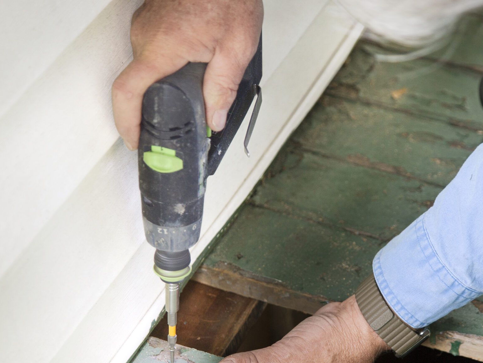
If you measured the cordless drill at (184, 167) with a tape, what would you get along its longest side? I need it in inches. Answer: 9.4 inches.
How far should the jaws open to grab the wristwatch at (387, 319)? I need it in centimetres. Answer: Roughly 2.6 centimetres.
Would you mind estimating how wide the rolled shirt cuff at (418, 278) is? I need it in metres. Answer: Probably around 0.085 metres.
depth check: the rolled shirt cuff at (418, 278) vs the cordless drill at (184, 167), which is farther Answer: The rolled shirt cuff, it's more distant.
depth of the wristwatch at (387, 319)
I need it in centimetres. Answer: Estimated at 86.7 centimetres.
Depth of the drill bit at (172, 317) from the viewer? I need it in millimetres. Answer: It's about 815 millimetres away.
